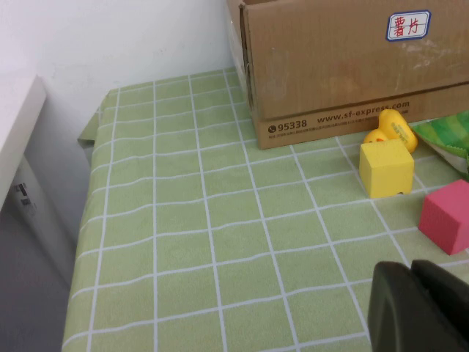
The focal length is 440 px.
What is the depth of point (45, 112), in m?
0.66
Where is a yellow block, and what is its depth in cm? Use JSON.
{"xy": [386, 161], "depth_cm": 39.0}
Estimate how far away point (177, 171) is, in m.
0.47
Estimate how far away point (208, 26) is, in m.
0.60
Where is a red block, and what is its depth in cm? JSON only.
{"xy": [445, 212], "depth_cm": 33.9}
